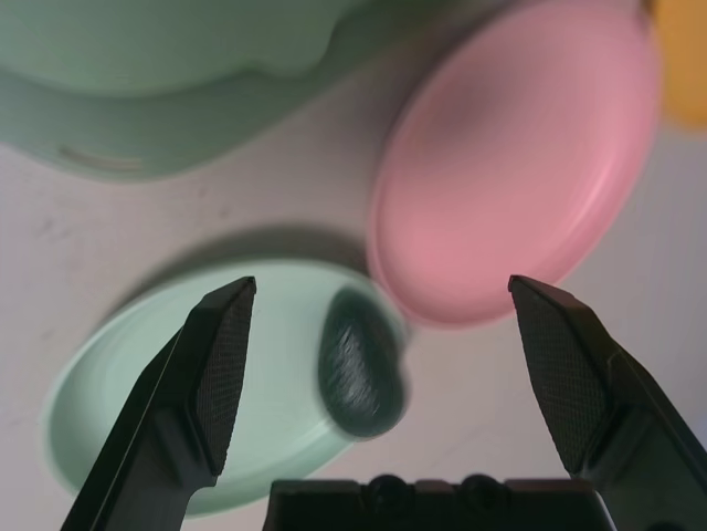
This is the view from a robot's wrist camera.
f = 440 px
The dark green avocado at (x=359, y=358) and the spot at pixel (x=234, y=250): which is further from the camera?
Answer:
The dark green avocado at (x=359, y=358)
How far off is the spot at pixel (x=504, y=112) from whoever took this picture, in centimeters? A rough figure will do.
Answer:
23 cm
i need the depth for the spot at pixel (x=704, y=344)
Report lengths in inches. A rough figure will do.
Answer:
19 in
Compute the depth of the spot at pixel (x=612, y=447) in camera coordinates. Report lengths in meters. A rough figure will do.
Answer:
0.08 m
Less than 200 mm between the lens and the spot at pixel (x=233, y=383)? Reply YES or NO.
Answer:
YES
